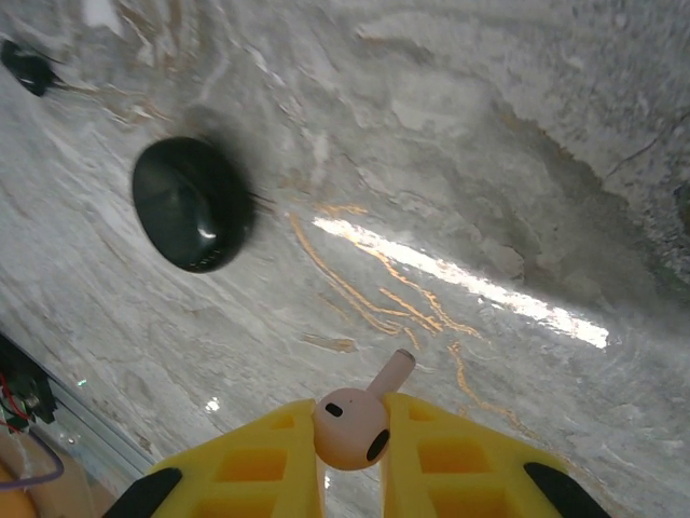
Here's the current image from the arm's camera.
viewer distance to pixel column 666, row 188 (centimetres) = 8.4
estimated depth of pixel column 85, row 369 (centimetres) = 31.6
pixel column 341, row 164 camera distance (centimetres) = 12.4
point-to-point distance pixel column 666, row 188–pixel column 341, row 164 (centimetres) = 7.8
nearer of pixel column 619, row 150 and pixel column 174, row 99 = pixel column 619, row 150
depth to pixel column 438, row 466 (centimetres) = 7.3
direct distance pixel column 85, row 369–pixel column 291, row 424 (centimetres) = 30.5
